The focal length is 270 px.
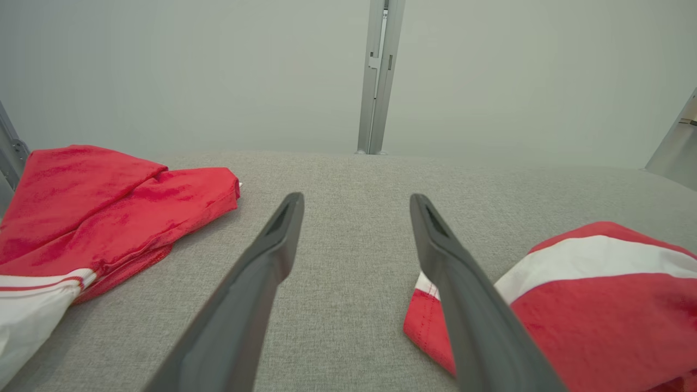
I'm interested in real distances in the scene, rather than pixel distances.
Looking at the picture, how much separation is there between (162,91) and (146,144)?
0.168 meters

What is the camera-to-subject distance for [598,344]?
0.472ft

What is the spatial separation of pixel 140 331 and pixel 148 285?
40 mm

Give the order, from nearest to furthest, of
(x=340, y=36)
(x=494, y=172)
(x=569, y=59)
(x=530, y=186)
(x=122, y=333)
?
(x=122, y=333) < (x=530, y=186) < (x=494, y=172) < (x=340, y=36) < (x=569, y=59)

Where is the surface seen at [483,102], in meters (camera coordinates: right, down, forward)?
(0.371, -0.234, 0.724)

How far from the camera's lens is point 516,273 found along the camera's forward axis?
18.9 cm

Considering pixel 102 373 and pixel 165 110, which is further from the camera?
pixel 165 110

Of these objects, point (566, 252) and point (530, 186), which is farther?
point (530, 186)

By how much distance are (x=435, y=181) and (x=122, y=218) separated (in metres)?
0.365

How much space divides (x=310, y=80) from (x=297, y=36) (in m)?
0.100

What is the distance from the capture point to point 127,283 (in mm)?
211

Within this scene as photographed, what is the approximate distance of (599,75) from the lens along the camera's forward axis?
2.299 feet

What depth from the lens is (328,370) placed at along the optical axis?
0.563 ft

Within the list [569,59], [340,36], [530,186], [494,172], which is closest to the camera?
[530,186]

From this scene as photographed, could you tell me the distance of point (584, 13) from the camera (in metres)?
0.621

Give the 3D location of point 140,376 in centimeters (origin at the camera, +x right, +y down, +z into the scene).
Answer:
(-13.1, 11.9, 16.0)

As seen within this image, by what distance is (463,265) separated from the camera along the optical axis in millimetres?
73

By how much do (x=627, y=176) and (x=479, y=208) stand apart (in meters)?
0.392

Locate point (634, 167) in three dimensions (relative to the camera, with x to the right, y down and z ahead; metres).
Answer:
(0.974, -0.071, 0.861)

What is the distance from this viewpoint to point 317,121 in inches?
28.64

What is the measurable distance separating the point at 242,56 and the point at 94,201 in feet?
1.686

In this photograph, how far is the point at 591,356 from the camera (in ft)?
0.468

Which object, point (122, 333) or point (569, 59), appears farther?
point (569, 59)
